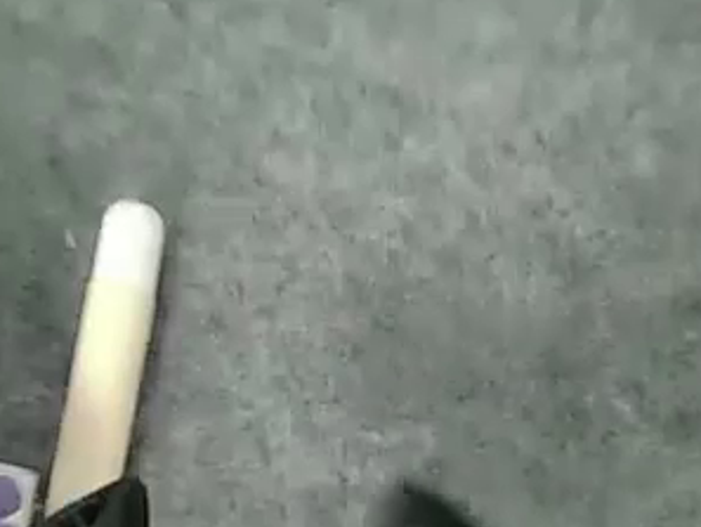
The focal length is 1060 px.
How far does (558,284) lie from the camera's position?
18.9 centimetres

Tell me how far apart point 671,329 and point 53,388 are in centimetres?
11.0

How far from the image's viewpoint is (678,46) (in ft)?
0.645

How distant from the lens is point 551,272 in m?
0.189

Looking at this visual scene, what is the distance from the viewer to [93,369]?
0.185 metres

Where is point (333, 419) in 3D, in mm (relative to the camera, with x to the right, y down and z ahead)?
(-3, 28, 187)

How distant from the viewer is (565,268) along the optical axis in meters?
0.189

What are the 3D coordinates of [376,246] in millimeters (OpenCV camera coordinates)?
(5, -3, 194)

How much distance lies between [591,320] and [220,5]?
9.2cm

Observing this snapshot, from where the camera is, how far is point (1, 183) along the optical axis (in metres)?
0.205

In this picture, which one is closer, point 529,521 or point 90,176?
point 529,521

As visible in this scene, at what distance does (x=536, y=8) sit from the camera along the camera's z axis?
0.661 ft

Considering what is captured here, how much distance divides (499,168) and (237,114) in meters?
0.050

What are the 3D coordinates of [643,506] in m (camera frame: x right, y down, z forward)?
(0.048, 0.040, 0.178)

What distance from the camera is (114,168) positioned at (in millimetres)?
203

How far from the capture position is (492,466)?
0.182 m

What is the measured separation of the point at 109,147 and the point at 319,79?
0.042 m

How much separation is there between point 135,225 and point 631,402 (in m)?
0.092
